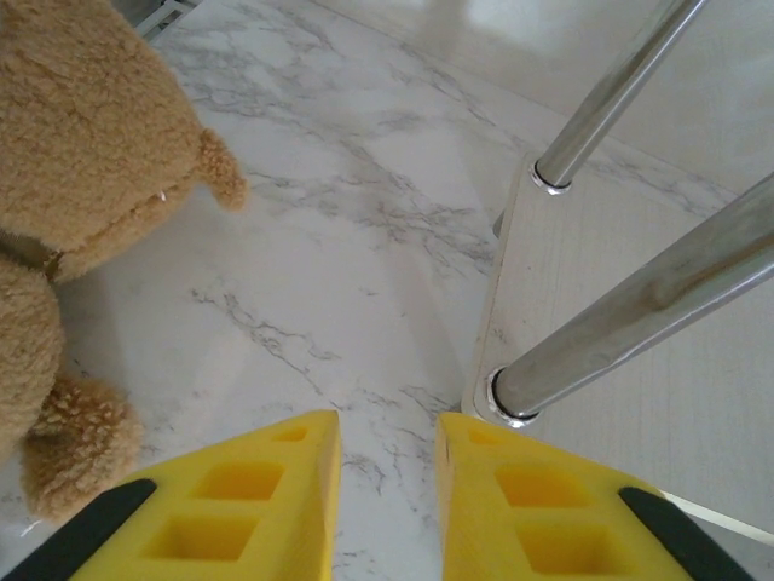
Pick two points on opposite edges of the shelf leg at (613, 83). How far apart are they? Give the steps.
Actual size ≈ 2.1 cm
Endpoints: (603, 76), (633, 98)
Apparent size = sqrt((633 - 603)^2 + (98 - 76)^2) = 37 px
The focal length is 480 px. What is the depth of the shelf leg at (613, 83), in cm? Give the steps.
Distance = focal length * actual size / apparent size = 480 * 2.1 / 37 = 27.2 cm
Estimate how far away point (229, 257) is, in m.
0.30
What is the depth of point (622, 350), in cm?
15.5
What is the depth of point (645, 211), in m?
0.32
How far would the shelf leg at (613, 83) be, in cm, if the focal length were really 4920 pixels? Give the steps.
Distance = focal length * actual size / apparent size = 4920 * 2.1 / 37 = 279.2 cm
